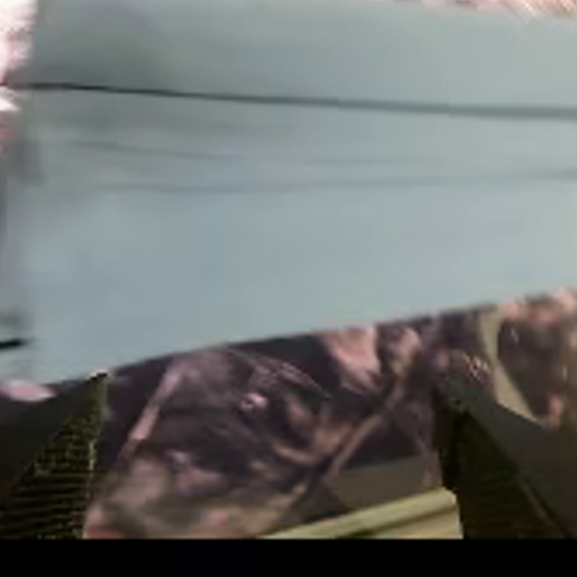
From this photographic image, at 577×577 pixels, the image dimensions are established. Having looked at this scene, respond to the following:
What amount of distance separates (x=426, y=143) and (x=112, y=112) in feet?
0.554

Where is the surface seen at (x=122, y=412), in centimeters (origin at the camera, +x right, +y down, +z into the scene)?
(-7.9, 5.9, 39.5)

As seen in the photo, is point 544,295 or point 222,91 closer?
point 222,91

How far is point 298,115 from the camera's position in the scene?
1.256 ft

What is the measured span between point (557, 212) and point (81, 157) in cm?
29.3

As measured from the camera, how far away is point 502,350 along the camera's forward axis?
20.54 inches

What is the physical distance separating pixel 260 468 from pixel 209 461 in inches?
1.33

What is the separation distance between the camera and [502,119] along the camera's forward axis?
0.447 metres

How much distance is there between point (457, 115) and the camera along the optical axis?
0.430 meters

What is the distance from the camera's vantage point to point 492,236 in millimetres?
478

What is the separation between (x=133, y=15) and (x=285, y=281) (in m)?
0.151

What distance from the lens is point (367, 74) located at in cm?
39.3

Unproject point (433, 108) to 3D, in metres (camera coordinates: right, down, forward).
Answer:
(0.073, -0.091, 0.420)

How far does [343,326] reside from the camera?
0.448m

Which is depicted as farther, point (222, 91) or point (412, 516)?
point (412, 516)

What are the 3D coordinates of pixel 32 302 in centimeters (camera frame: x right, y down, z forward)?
(-10.9, 0.6, 35.1)

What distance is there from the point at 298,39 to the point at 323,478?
0.247 m

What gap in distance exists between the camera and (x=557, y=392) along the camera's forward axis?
56.7 centimetres

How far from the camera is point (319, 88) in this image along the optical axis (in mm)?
382

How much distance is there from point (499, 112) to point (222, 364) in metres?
0.198
